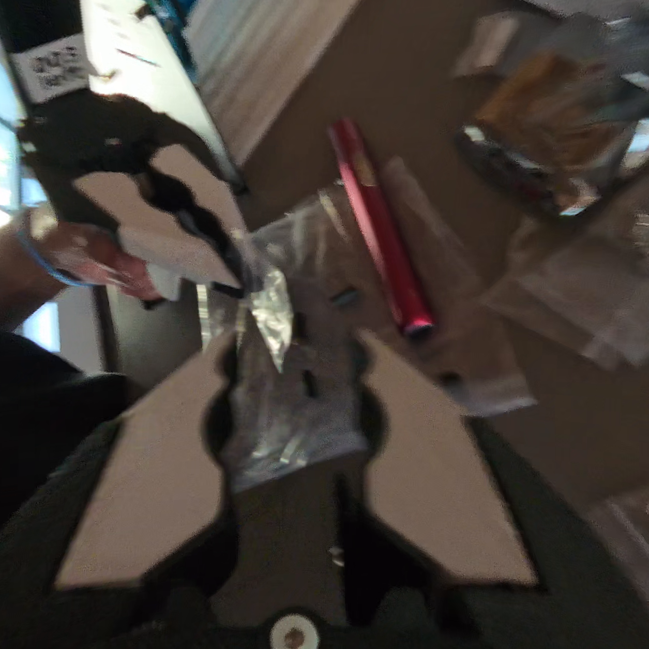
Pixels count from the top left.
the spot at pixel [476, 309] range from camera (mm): 210
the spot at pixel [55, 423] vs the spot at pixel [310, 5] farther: spot at pixel [310, 5]
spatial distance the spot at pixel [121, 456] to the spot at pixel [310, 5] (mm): 434
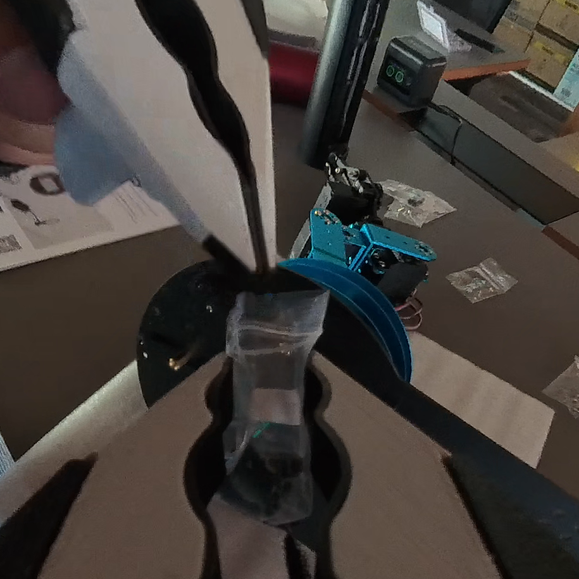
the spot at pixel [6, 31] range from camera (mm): 158
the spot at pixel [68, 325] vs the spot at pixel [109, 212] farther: spot at pixel [109, 212]
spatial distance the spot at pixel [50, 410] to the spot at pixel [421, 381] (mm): 274
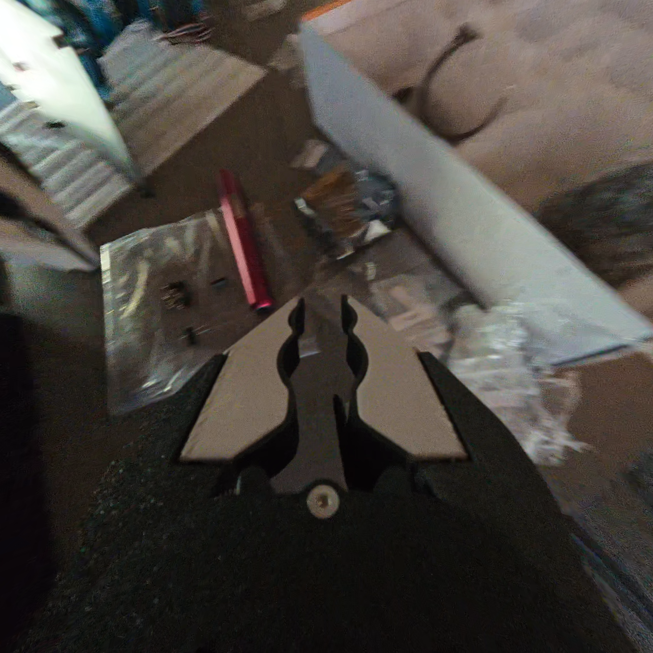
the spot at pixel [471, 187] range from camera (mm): 164
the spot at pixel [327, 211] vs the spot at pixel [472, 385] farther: spot at pixel [327, 211]
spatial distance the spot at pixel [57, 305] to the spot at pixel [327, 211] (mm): 272
